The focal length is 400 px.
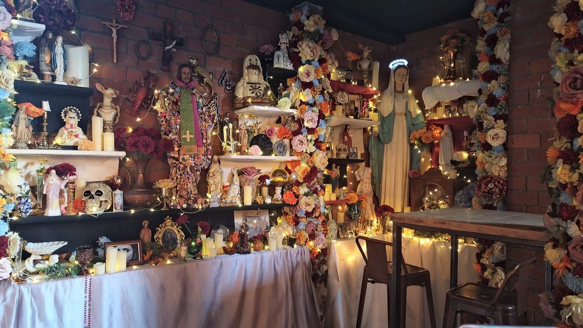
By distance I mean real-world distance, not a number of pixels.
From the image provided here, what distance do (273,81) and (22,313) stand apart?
2507 mm

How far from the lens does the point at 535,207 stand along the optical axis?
110 inches

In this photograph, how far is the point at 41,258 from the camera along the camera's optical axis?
2471 millimetres

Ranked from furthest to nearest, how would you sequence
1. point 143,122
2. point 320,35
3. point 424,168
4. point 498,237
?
point 424,168 > point 320,35 > point 143,122 > point 498,237

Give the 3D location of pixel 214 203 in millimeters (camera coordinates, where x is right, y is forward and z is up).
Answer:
(-605, 3143, -313)

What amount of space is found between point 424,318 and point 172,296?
226 centimetres

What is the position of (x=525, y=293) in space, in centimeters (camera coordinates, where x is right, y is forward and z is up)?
(128, 218, -71)

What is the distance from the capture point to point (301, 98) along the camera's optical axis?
3586mm

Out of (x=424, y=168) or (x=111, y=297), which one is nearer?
(x=111, y=297)

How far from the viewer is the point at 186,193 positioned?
3.02m

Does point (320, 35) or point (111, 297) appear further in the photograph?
point (320, 35)

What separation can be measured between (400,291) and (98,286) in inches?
74.0

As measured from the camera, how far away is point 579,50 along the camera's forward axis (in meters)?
1.68

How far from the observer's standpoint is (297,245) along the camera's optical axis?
11.5 ft

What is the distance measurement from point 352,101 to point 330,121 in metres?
0.55

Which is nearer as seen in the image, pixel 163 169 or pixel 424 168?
pixel 163 169

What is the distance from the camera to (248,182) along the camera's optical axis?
340 centimetres

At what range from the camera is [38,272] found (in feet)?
7.86

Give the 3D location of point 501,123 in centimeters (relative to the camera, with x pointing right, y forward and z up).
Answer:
(160, 305, 31)

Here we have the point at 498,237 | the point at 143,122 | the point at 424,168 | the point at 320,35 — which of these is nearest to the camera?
the point at 498,237

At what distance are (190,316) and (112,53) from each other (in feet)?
6.51

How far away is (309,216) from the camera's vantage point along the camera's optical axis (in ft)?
11.9

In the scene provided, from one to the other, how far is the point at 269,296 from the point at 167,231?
3.18 ft
